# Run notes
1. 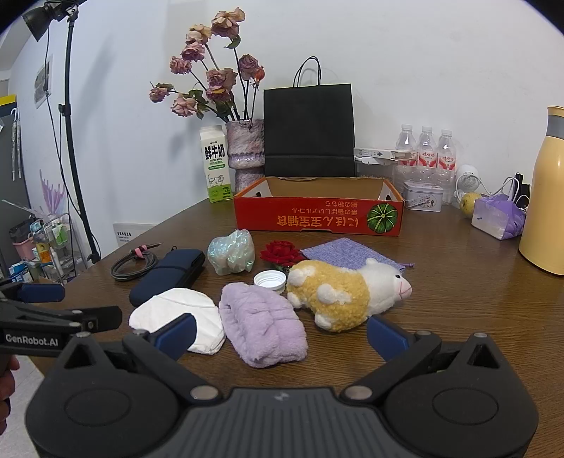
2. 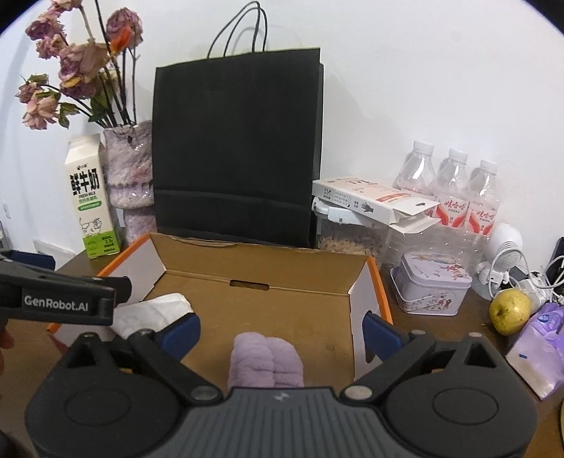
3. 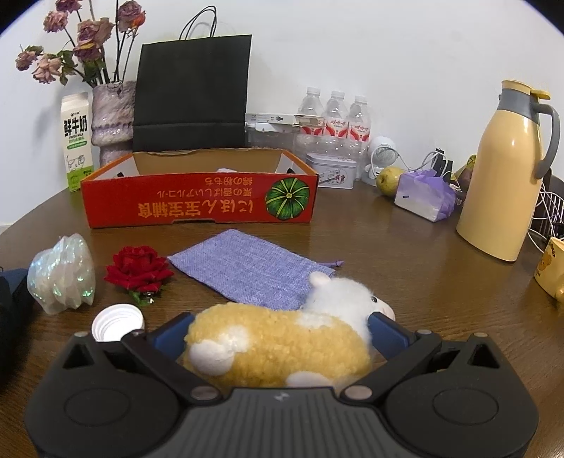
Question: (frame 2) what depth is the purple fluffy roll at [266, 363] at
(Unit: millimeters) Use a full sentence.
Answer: In camera coordinates, the purple fluffy roll at [266, 363] has a depth of 201 millimeters.

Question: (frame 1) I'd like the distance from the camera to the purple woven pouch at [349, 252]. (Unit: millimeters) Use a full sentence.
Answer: The depth at the purple woven pouch at [349, 252] is 409 millimeters.

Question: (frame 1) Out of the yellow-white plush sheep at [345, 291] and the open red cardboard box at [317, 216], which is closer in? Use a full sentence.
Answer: Comparing the yellow-white plush sheep at [345, 291] and the open red cardboard box at [317, 216], the smaller distance from the camera belongs to the yellow-white plush sheep.

